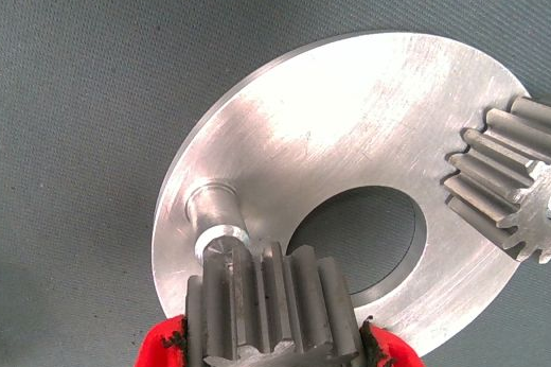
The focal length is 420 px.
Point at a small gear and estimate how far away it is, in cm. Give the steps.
Location: (507, 186)
Edges: (503, 111), (503, 249)
Span in pixels = 249 − 111 = 138 px
Actual span ≈ 3.8 cm
Distance from the camera = focal length × actual span ÷ span in pixels = 420 × 3.8 ÷ 138 = 11.6 cm
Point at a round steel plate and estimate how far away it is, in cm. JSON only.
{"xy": [342, 115], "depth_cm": 11.5}
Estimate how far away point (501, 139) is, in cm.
11.6
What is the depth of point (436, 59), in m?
0.111
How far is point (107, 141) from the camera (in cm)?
11.7
